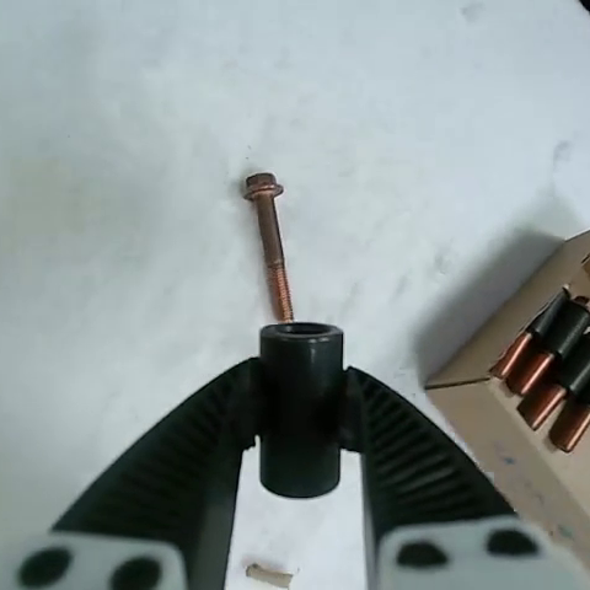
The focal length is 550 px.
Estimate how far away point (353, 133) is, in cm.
31.7
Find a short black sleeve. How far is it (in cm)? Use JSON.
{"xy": [299, 424], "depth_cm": 12.2}
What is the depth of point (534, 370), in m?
0.296
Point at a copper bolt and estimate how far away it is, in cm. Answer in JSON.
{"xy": [269, 240], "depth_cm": 27.6}
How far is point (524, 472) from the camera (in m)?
0.264
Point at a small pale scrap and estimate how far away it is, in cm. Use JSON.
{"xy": [269, 572], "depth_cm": 24.2}
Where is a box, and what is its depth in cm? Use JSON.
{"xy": [502, 430], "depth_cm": 25.6}
